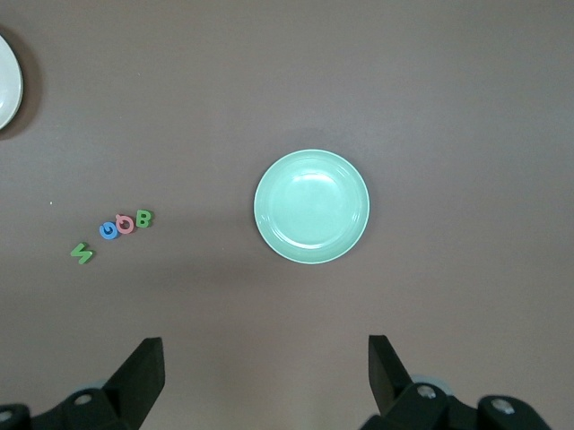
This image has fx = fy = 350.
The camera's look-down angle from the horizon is 83 deg.
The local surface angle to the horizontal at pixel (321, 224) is 1 deg.
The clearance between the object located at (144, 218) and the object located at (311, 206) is 7.2 inches.
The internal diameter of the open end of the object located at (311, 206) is 7.3 inches.
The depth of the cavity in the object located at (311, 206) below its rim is 0.7 inches.
